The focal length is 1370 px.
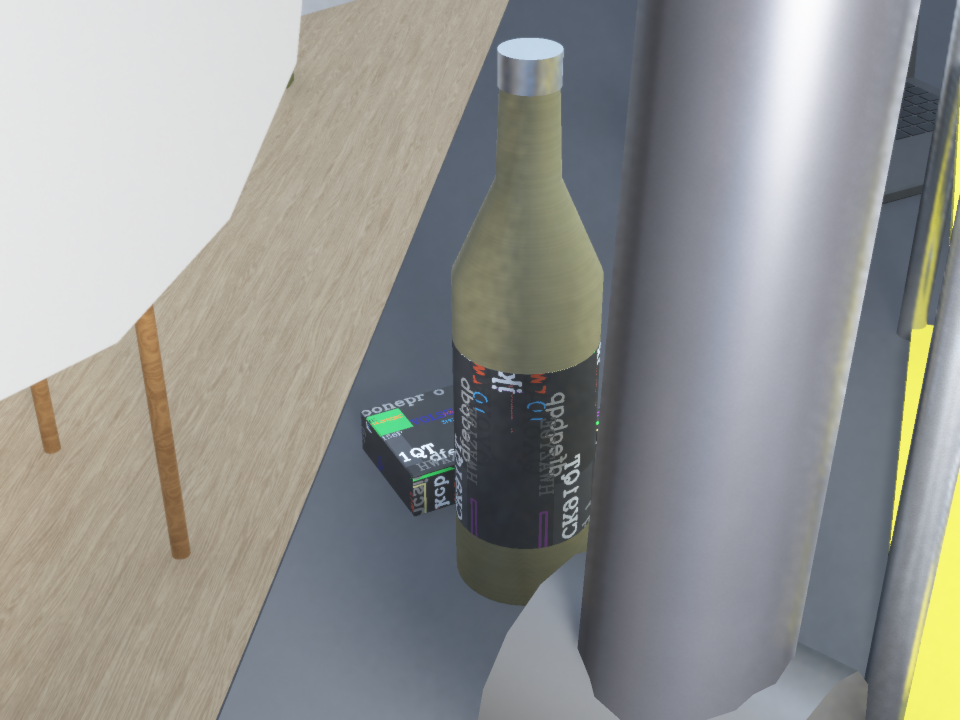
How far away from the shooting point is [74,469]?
7.338 feet

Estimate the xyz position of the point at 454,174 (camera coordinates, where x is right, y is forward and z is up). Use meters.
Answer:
(-0.023, 1.232, 0.167)

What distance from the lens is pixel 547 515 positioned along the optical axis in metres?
0.717

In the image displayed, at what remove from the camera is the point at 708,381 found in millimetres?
396

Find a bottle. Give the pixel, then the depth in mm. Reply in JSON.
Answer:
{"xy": [525, 348], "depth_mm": 661}

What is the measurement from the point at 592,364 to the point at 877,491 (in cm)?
24.8

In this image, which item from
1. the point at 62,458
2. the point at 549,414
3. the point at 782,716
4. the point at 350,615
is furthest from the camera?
the point at 62,458

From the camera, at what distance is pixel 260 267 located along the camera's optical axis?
2.829 meters

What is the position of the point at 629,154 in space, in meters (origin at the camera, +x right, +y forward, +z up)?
(0.043, 0.392, 0.059)

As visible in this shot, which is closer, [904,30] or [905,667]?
[904,30]

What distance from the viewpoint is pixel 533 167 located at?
63.5 cm

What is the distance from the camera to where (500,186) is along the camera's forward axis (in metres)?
0.648

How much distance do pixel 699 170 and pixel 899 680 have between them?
1.007 ft

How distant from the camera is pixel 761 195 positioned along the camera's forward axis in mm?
365

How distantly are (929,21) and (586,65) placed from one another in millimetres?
431

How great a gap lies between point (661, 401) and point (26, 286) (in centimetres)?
27.1

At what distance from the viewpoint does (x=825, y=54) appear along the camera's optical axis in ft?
1.141

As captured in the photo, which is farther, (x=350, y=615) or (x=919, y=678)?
(x=350, y=615)
